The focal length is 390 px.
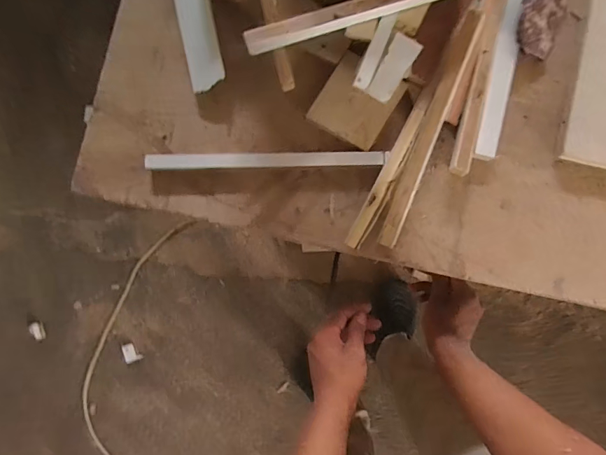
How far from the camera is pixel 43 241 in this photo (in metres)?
1.234

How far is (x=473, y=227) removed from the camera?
474 millimetres

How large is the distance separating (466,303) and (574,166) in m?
0.217

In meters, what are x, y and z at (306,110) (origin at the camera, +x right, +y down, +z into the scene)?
(0.005, -0.145, 0.485)

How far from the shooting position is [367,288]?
1.172 m

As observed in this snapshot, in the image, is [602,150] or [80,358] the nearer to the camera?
[602,150]

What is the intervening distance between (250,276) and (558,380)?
981 mm

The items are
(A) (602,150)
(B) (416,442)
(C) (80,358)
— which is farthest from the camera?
(C) (80,358)

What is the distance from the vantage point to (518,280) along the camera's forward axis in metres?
0.465

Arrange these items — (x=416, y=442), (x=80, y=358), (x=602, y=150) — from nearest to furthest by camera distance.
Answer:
(x=602, y=150) → (x=416, y=442) → (x=80, y=358)

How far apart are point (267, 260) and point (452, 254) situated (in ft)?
2.652

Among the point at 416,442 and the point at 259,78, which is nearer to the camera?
the point at 259,78

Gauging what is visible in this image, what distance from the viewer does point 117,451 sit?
1163 mm

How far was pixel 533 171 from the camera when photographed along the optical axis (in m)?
0.487

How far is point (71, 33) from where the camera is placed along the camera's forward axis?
4.195 ft

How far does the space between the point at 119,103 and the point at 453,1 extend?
1.406 ft

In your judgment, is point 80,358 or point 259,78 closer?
point 259,78

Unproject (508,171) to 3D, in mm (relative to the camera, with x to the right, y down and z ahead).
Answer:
(255, -69, 484)

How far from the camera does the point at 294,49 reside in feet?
1.548

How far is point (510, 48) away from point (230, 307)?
100.5cm

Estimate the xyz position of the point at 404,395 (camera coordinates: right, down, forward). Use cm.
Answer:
(22.4, 37.1, 86.5)

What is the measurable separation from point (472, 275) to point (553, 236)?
4.18 inches

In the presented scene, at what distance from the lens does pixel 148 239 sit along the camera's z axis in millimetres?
1240
